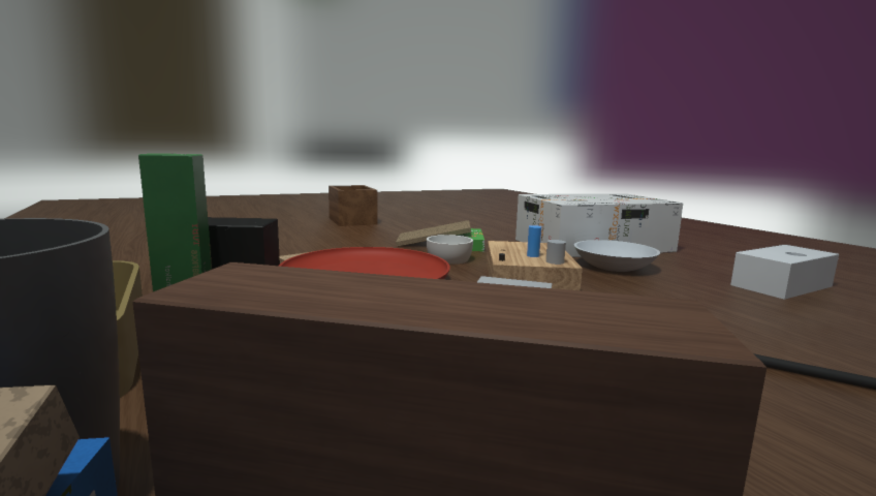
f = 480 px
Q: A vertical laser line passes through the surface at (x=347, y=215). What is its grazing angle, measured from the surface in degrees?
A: 0 degrees
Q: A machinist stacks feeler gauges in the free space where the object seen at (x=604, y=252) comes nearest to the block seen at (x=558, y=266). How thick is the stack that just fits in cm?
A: 2 centimetres
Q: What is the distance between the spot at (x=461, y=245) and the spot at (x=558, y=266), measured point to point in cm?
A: 13 centimetres
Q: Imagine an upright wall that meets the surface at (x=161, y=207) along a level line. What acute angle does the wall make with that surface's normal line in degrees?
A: 90 degrees
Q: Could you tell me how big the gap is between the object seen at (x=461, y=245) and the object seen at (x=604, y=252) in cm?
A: 11 centimetres
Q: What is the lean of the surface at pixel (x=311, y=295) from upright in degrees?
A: 90 degrees
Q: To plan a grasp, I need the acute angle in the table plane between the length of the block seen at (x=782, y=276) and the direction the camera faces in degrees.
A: 60 degrees
